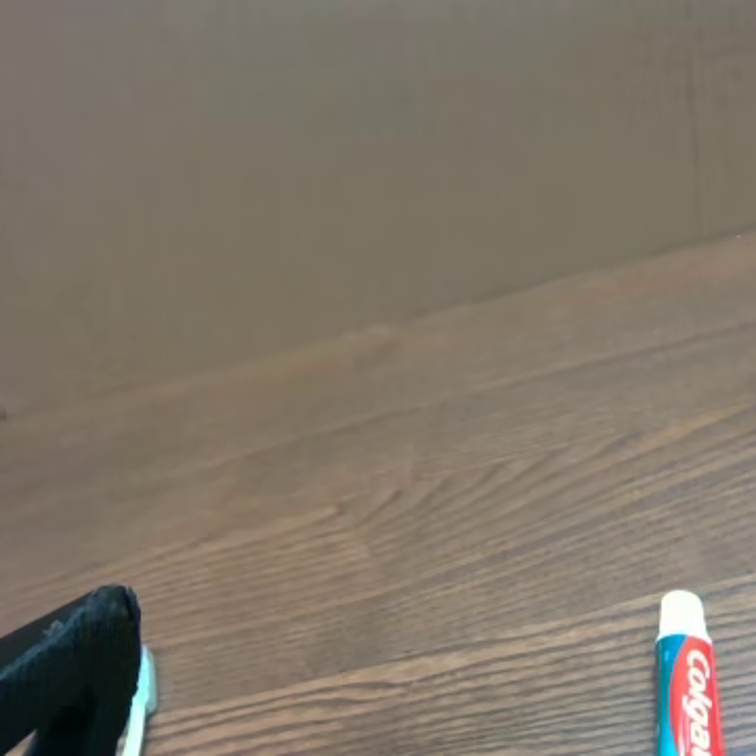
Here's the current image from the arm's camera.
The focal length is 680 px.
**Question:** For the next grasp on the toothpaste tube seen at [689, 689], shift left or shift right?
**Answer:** Right.

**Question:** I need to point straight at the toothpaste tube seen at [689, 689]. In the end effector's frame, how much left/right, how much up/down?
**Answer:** 7.4 centimetres to the right and 12.7 centimetres down.

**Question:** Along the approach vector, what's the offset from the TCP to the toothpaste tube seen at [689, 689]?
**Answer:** Approx. 9.3 centimetres.

